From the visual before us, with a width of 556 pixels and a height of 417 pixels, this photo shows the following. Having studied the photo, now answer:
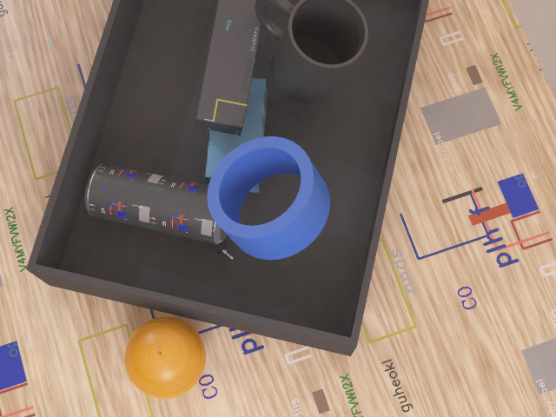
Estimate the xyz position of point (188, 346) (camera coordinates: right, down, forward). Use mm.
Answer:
(-79, 121, 739)

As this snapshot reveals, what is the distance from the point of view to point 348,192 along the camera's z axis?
83.7 cm

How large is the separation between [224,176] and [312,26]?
17.5cm

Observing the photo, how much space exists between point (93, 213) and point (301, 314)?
0.220 m

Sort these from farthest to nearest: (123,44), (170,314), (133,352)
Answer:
1. (123,44)
2. (170,314)
3. (133,352)

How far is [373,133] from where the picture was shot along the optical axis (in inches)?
33.65

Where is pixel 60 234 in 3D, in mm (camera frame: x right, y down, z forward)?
(-207, 24, 797)

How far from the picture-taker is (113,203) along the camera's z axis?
783 millimetres

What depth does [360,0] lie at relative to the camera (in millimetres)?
897

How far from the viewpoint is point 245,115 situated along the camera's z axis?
818 millimetres

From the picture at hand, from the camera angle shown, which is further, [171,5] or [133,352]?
[171,5]

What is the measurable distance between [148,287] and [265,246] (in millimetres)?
156

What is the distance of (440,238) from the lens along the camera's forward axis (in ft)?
2.712

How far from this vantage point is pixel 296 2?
0.897 metres

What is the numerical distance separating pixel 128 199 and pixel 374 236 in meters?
0.230

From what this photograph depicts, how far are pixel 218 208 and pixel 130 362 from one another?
15.7 cm

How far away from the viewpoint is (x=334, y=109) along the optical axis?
862 millimetres

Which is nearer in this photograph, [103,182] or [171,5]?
[103,182]

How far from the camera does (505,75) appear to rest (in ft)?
2.869

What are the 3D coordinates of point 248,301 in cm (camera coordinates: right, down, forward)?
(-2.8, 8.9, 80.8)

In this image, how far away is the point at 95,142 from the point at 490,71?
414 mm

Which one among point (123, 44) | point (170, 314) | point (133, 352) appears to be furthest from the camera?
point (123, 44)

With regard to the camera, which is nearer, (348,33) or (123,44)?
(348,33)
